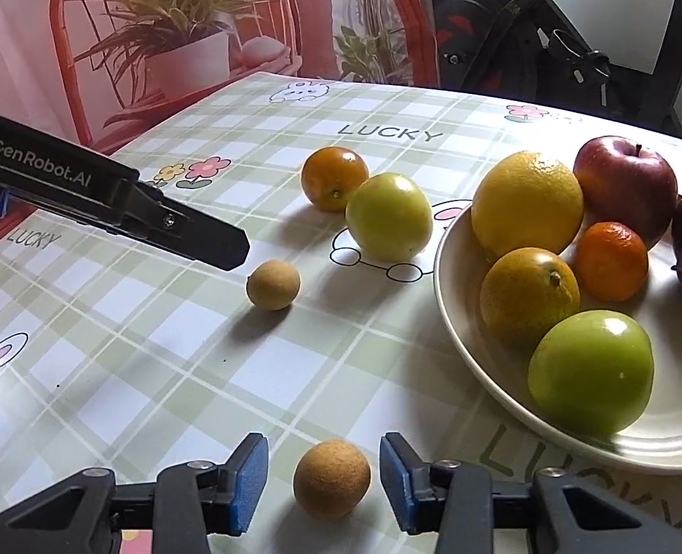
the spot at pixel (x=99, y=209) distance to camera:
12.9 cm
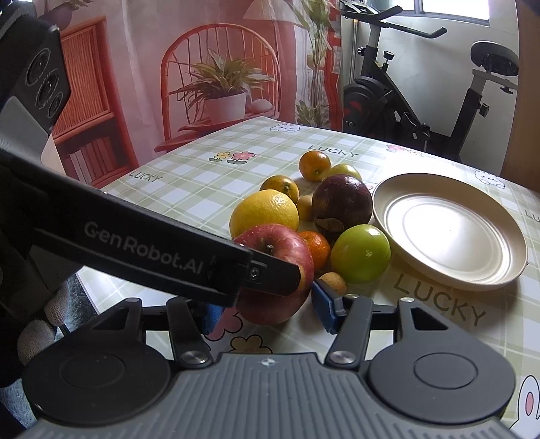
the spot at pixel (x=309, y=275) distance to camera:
13.5 cm
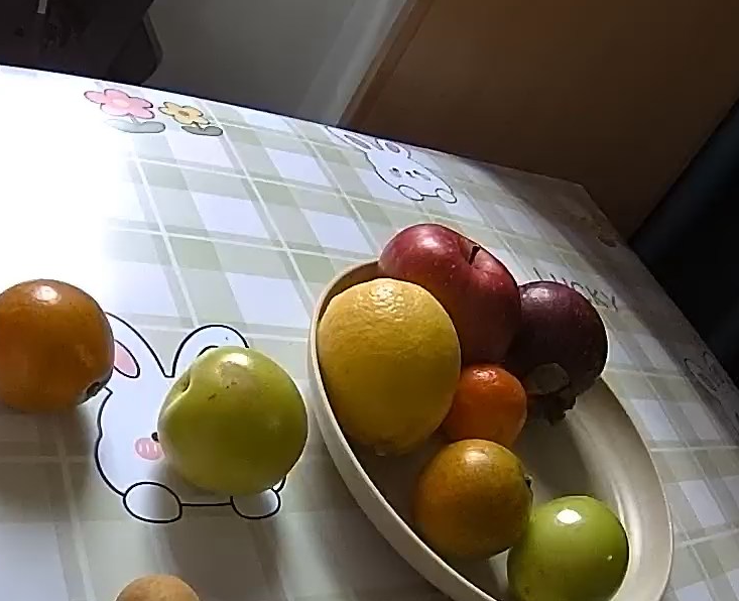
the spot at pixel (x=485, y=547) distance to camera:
24.5 cm
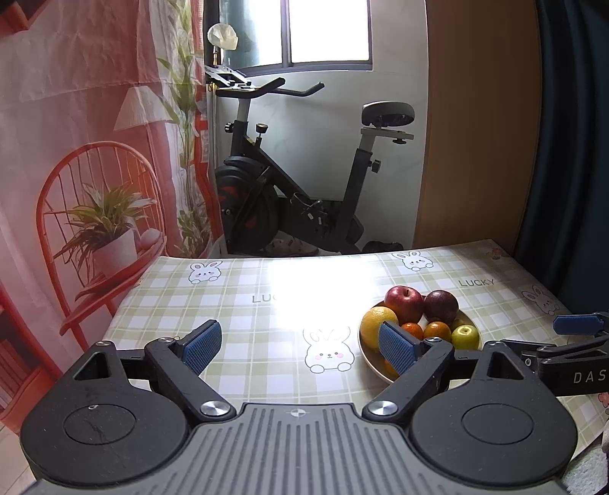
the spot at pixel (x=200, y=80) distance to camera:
91.6 cm
